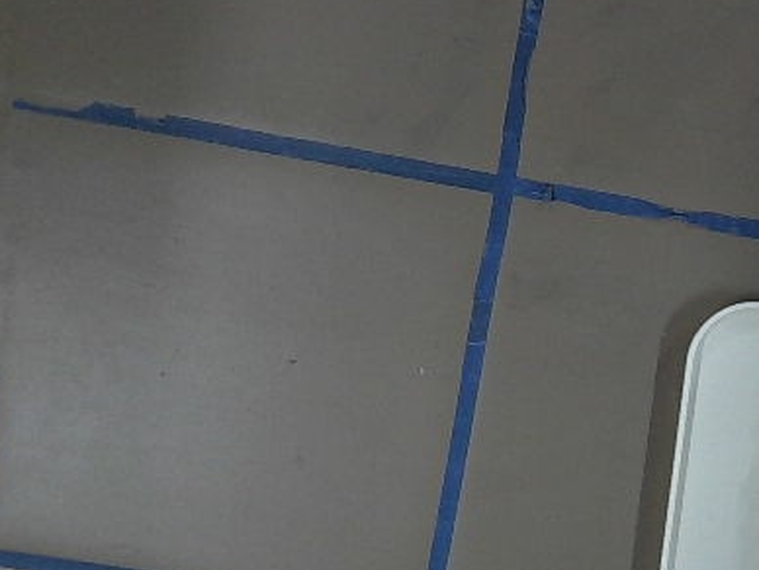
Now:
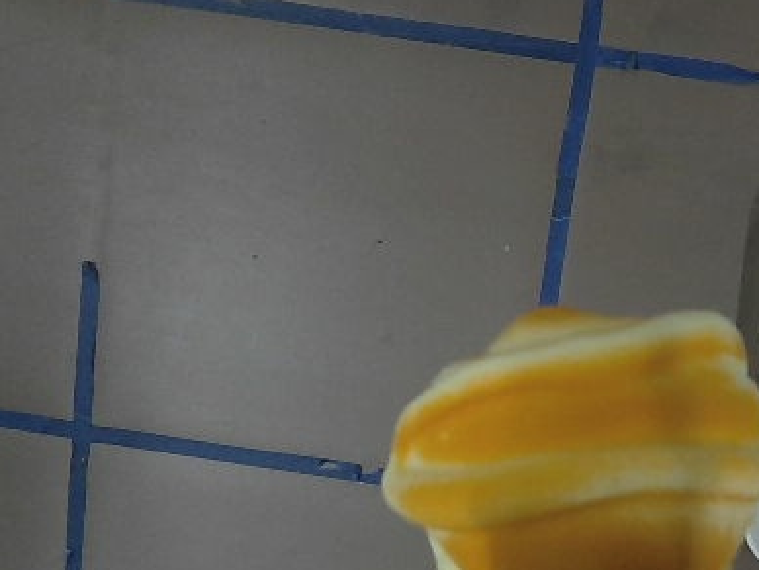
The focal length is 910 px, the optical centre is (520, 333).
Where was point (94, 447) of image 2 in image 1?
out of view
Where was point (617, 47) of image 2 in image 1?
[534, 179]
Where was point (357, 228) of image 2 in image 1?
[269, 348]
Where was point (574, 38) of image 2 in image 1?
[493, 169]
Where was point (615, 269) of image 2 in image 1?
[529, 393]
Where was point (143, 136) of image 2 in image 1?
[48, 249]
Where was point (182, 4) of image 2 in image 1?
[96, 120]
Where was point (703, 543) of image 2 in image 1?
moved
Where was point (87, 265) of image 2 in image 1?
out of view
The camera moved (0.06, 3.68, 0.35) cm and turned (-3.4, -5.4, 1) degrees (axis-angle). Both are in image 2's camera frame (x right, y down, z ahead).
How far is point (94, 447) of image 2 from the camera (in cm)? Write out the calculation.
Same point in image 1: out of view, so can't triangulate
Depth: about 50.4 cm
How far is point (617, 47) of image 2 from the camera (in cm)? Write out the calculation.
Same point in image 1: (534, 179)
Lens distortion: small
Corrected for the turn = (534, 179) rotated by (3.4, 5.4, -1) degrees = (618, 121)
Shift in y = 121 - 47 = 74 px
Pixels from centre = 121 - 333 = -212 px
Depth = (focal length * move down - pixels from centre * move ahead) / shift = (910 * 3.68 - (-212) * 0.35) / 74 = (3348.8 - (-74.2)) / 74 = 3423 / 74 = 46.3 cm
